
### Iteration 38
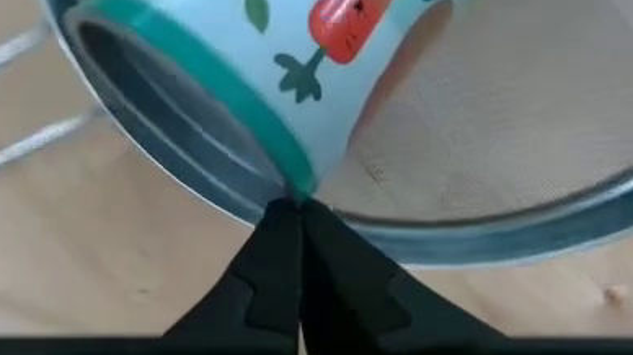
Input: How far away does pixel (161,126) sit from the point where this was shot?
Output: Approximately 13.1 cm

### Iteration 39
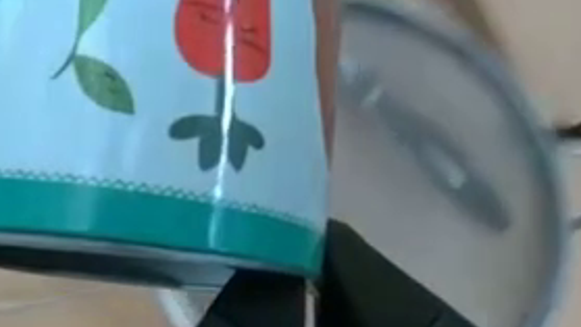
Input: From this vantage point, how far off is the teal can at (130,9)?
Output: Approximately 7.8 cm
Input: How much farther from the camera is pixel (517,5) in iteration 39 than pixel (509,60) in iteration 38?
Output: 11.6 cm
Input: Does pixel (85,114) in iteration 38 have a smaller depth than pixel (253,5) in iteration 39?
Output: No
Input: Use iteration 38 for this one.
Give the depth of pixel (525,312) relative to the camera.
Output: Approximately 19.5 cm
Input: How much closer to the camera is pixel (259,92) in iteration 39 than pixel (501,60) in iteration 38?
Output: 9.1 cm
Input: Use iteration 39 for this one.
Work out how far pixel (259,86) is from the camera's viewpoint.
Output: Approximately 8.3 cm
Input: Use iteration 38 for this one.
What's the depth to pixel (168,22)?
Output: Approximately 8.0 cm
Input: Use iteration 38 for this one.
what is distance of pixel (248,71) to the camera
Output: Approximately 8.5 cm
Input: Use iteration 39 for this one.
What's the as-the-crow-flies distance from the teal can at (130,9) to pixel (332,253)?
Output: Approximately 4.3 cm
